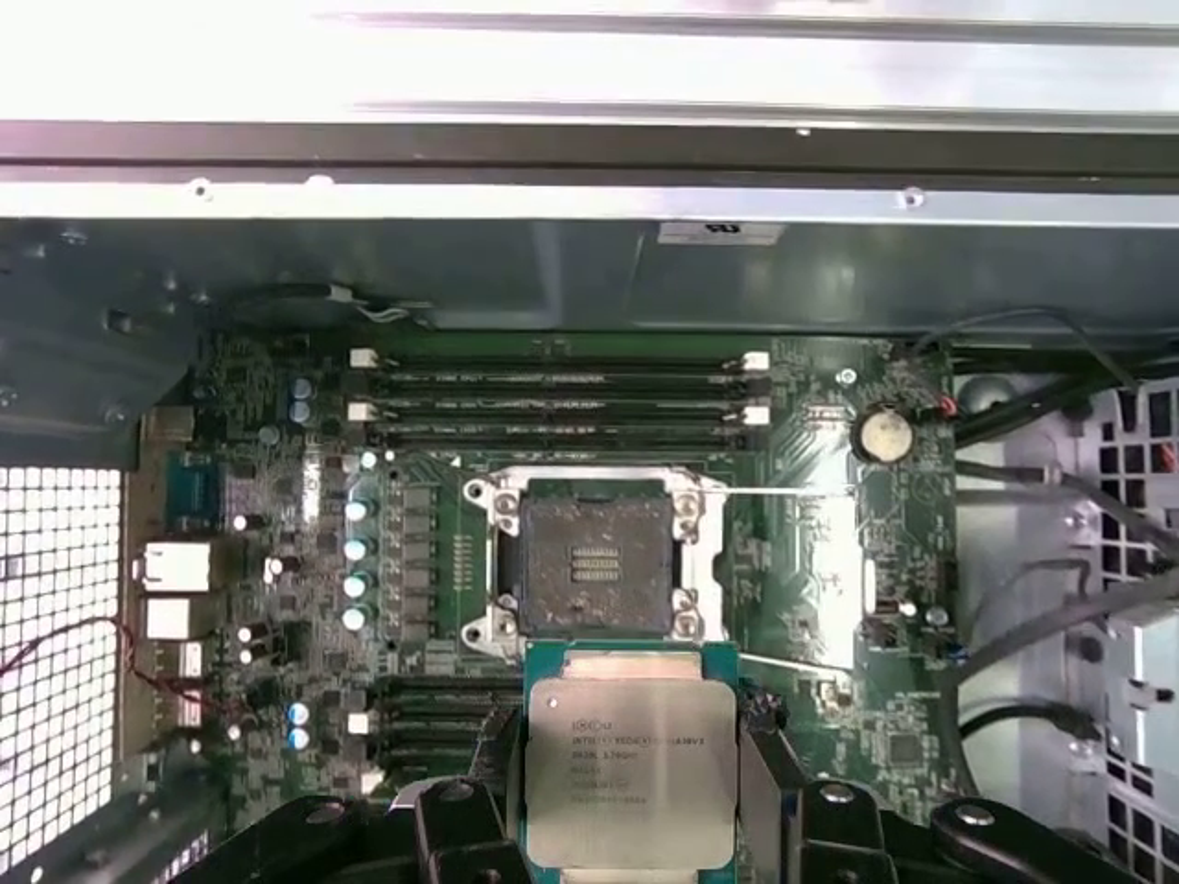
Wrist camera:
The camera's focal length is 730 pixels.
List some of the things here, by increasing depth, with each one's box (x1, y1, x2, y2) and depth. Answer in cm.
black cable: [938, 573, 1179, 796]; 21.8 cm
black cable: [910, 306, 1138, 389]; 25.5 cm
black cable: [956, 460, 1179, 560]; 26.0 cm
black memory slot: [376, 742, 472, 766]; 28.0 cm
black memory slot: [376, 727, 477, 748]; 28.1 cm
black memory slot: [376, 674, 523, 694]; 28.2 cm
green computer motherboard: [168, 322, 958, 827]; 28.3 cm
metal CPU socket: [519, 495, 674, 637]; 28.4 cm
black memory slot: [387, 355, 744, 376]; 28.8 cm
black memory slot: [387, 400, 742, 422]; 28.8 cm
black memory slot: [389, 409, 724, 433]; 28.9 cm
black cable: [960, 702, 1102, 742]; 29.2 cm
black cable: [954, 352, 1179, 449]; 30.1 cm

